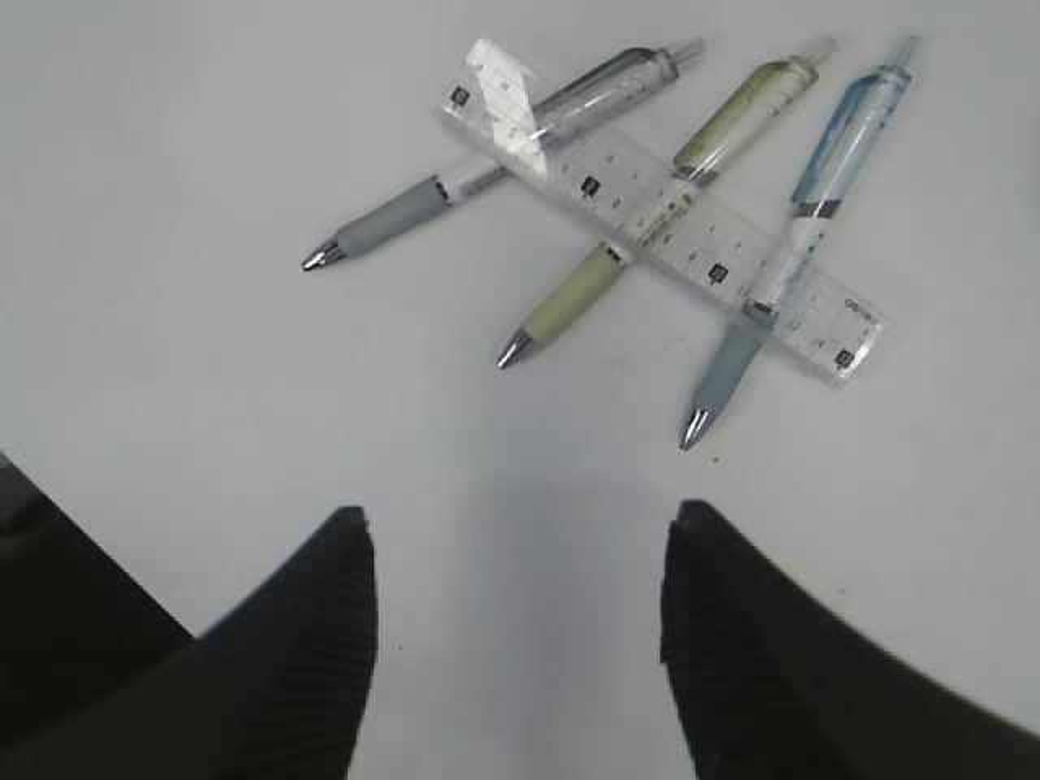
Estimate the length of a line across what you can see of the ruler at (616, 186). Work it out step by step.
Physical size ≈ 16.4 cm
Endpoints: (457, 76), (864, 357)
Size in pixels = √((864 - 457)² + (357 - 76)²) = 495 px
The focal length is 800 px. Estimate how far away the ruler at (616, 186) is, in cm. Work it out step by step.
Depth = focal length × physical size / size in pixels = 800 × 16.4 / 495 = 26.5 cm
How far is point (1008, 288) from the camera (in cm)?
26.9
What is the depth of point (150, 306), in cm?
28.7
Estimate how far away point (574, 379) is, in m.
0.282
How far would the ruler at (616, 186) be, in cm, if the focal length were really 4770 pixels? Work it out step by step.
Depth = focal length × physical size / size in pixels = 4770 × 16.4 / 495 = 158.0 cm
